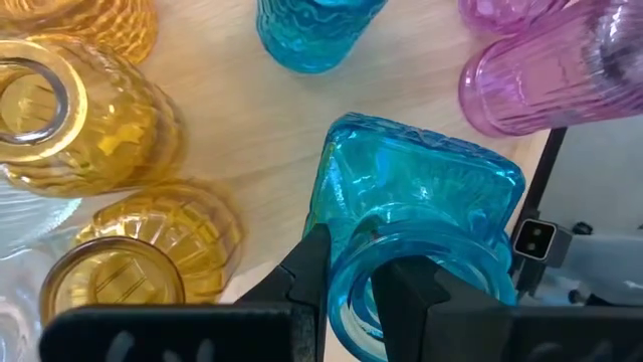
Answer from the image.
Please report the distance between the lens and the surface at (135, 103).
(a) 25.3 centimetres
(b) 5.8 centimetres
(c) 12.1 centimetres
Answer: c
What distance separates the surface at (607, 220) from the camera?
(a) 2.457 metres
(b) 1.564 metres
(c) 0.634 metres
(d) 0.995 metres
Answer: b
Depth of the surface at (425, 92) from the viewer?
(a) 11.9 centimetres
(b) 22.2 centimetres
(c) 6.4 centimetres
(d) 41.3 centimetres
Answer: b
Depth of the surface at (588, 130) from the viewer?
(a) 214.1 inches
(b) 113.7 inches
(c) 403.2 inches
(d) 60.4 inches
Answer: d
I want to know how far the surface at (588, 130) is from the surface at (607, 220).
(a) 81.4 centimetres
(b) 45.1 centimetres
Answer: b
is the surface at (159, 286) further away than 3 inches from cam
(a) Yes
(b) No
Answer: a
